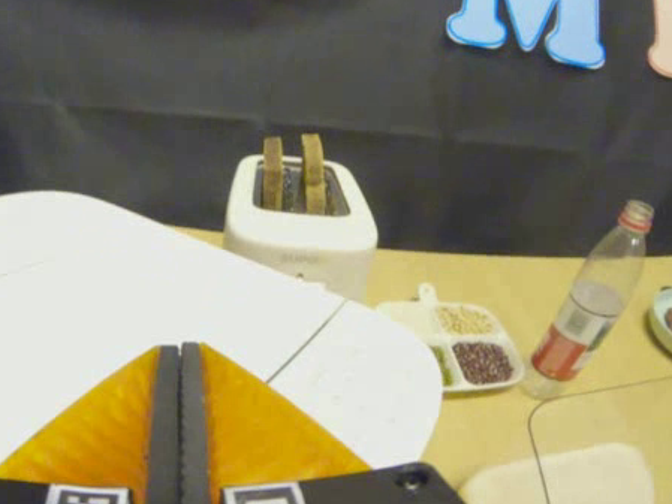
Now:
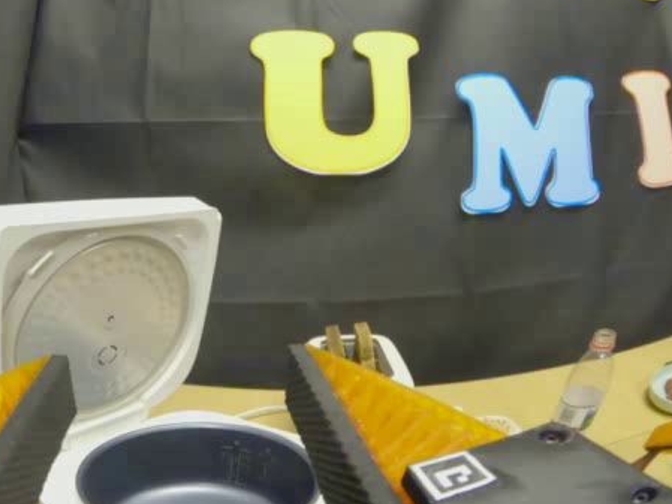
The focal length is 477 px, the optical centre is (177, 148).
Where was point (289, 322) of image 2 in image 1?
[227, 138]
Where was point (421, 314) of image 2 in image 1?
[388, 154]
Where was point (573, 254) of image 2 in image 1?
[571, 123]
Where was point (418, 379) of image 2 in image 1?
[382, 232]
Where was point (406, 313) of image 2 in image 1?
[371, 149]
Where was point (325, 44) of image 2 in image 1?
out of view
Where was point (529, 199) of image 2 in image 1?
[525, 43]
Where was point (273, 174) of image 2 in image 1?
out of view
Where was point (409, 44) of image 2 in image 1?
out of view
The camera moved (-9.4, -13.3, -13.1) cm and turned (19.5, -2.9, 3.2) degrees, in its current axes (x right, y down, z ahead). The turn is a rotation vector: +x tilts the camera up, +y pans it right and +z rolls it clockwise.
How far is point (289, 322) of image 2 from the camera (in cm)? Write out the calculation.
In image 1: (227, 138)
Lens distortion: too large to triangulate
Depth ~ 89.4 cm
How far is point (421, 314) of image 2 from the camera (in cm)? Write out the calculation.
In image 1: (388, 154)
Lens distortion: too large to triangulate
Depth ~ 81.8 cm
